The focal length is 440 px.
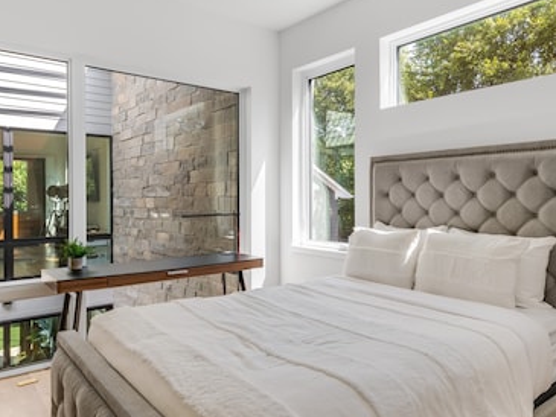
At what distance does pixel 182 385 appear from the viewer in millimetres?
1358

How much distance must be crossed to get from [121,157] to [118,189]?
258mm

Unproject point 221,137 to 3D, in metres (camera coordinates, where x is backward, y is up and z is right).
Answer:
(-4.23, 0.67, -0.51)

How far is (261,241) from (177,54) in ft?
5.91

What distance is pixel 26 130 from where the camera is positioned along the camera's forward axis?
10.8 feet

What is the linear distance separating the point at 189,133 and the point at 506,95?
104 inches

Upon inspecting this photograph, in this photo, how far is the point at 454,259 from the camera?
2.28 m

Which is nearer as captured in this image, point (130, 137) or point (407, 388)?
point (407, 388)

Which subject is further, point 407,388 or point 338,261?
point 338,261

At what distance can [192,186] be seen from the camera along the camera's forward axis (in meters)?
4.04

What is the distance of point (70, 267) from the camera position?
10.2ft

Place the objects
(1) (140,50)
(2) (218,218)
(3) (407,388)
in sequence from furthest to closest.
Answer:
(2) (218,218)
(1) (140,50)
(3) (407,388)

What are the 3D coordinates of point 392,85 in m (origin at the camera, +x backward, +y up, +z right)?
(-3.32, 0.95, 0.90)

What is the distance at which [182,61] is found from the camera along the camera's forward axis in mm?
3772

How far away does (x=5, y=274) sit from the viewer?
3.24 meters

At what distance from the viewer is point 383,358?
4.63ft

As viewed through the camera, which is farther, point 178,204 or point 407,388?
point 178,204

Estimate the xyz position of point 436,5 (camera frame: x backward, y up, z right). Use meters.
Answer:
(-2.85, 1.37, 1.08)

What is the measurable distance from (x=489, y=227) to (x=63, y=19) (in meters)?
3.18

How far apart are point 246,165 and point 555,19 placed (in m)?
2.73

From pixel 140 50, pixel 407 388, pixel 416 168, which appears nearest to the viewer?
pixel 407 388

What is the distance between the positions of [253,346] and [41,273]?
2232mm

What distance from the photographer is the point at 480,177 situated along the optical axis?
2.51m
